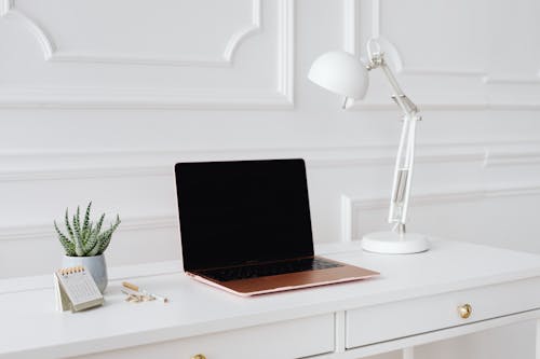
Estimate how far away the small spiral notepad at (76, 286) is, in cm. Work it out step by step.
Edges: (74, 266), (82, 311)
Physical span ≈ 7.5 cm
Apparent span = √((82 − 74)² + (311 − 266)²) = 46 px
Focal length ≈ 680 px
Distance from the camera = focal length × physical span ÷ apparent span = 680 × 7.5 ÷ 46 = 110.9 cm
